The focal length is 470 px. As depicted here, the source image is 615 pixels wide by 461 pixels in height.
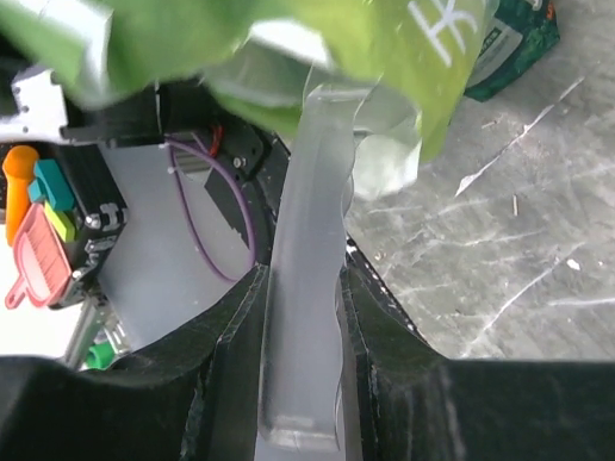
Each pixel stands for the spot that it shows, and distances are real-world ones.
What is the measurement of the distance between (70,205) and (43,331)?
1.613 ft

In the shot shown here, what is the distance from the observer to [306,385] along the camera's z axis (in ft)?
0.417

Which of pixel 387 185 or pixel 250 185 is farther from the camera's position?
pixel 250 185

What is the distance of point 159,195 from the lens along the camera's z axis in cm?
61.6

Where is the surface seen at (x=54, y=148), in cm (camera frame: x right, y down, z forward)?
(-36.2, -11.8, 67.3)

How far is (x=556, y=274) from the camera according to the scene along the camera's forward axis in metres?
0.302

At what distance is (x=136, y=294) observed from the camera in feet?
2.379

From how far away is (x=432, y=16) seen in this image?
17.0cm

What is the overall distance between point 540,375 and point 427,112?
0.493ft

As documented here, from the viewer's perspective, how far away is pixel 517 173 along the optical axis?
305 mm

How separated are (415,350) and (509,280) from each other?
273 millimetres

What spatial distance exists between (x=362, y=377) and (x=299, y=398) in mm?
63

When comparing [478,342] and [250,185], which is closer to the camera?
[478,342]

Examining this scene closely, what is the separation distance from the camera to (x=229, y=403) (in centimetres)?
8.4

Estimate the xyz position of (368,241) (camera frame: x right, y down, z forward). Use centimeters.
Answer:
(5.3, 0.9, 40.3)

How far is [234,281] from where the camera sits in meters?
0.539

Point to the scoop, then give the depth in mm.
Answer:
(308, 292), 137 mm

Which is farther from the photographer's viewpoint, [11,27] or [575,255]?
[575,255]
